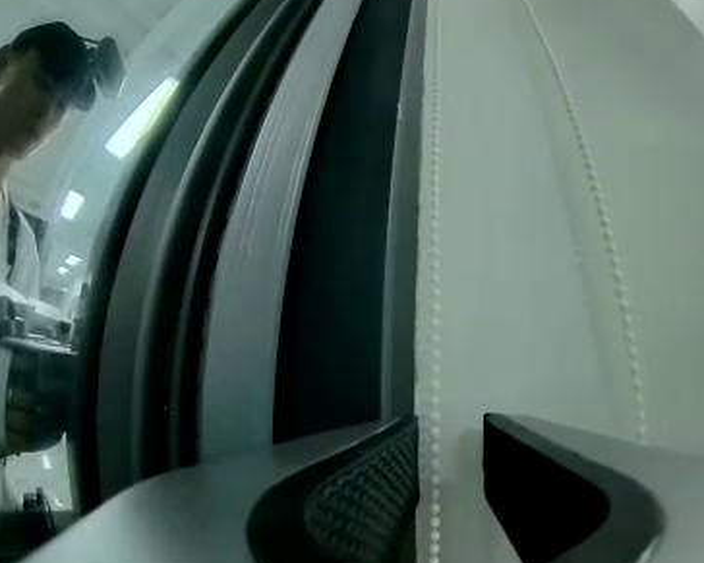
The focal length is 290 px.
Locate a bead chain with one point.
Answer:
(434,271)

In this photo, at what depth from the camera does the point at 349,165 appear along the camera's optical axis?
14.2cm

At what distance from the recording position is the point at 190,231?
0.377 ft

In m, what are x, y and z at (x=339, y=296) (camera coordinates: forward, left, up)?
(0.122, 0.005, -0.006)

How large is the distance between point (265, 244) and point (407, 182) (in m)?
0.072

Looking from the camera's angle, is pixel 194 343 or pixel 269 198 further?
pixel 269 198

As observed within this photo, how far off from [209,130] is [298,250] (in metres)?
0.070

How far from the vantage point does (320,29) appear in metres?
0.147

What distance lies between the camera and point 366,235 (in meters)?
0.125

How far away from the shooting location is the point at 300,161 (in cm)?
13.6

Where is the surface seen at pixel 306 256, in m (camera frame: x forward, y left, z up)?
(0.135, 0.020, 0.011)

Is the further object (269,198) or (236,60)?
(236,60)

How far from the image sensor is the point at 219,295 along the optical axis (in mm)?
101

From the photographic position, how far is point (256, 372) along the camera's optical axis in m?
0.125

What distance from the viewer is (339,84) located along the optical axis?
16.6cm

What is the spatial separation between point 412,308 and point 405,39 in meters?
0.177

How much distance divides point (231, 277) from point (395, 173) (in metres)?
0.086
